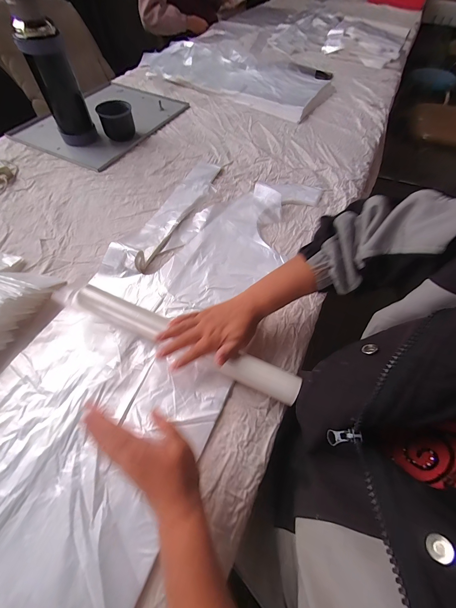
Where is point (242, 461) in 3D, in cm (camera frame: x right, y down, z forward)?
(1.9, 20.4, 33.5)

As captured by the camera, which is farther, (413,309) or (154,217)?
(154,217)

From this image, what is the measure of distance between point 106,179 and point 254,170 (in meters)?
0.369

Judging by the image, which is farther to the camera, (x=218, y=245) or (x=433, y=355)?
(x=218, y=245)

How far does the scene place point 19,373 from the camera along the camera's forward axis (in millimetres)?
375

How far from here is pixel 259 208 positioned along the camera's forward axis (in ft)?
1.893

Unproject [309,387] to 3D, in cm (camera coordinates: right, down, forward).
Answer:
(6.8, 7.0, 21.7)

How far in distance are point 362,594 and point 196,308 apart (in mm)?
361

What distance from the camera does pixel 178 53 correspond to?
0.983 metres

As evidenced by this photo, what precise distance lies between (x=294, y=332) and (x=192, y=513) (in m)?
0.282

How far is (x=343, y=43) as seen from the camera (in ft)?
3.645

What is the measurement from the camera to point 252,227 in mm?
551

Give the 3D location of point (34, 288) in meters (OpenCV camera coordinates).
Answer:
(-0.310, -0.025, 0.417)

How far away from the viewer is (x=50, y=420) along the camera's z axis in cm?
34.4

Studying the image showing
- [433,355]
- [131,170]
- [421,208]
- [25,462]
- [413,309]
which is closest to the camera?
[433,355]

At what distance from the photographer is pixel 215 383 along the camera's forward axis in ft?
1.250

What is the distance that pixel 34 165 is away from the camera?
0.655 metres

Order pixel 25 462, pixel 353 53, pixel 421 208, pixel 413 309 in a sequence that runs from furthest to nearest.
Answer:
pixel 353 53 → pixel 25 462 → pixel 421 208 → pixel 413 309

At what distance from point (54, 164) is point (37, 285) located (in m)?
0.422

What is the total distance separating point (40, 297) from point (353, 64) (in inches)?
56.77

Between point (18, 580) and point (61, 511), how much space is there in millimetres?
61

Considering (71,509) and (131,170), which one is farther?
(131,170)

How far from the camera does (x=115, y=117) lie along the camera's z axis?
0.684m
